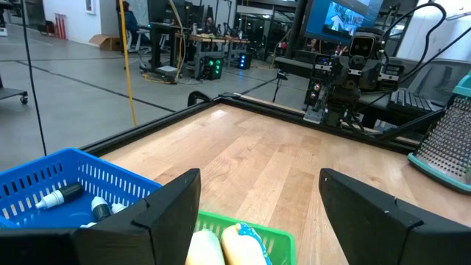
to point at the blue basket located at (59, 188) how must the gripper move in left right and up down
I need it in cm. Answer: 23.7 to the left, 11.0 down
How much farther forward along the gripper's axis is the blue basket located at (59, 188) than the fingertips? I need it in cm. Answer: 16.2
